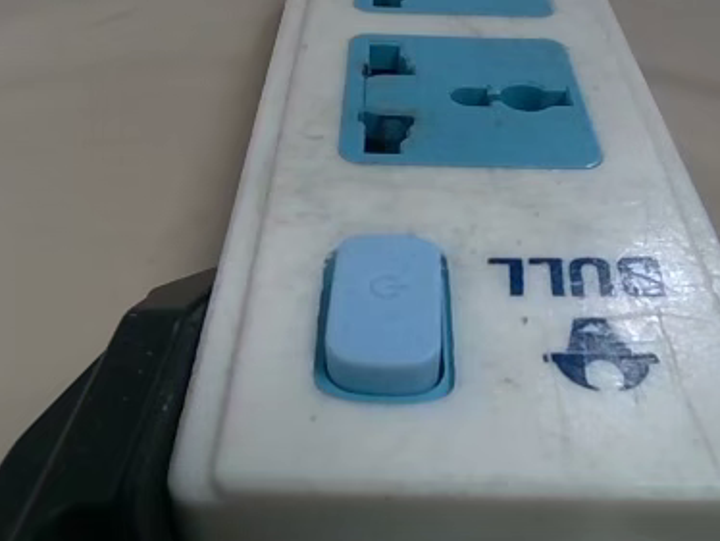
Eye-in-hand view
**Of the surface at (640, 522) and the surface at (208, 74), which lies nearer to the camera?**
the surface at (640, 522)

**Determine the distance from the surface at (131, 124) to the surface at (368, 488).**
10.4cm

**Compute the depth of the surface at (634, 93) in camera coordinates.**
10.7cm

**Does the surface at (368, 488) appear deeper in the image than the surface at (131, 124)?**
no

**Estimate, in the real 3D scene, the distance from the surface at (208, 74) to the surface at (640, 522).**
12.6cm

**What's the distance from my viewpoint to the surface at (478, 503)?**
6.3cm

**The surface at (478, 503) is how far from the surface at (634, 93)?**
6.9cm

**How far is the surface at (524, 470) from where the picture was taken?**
6.4cm

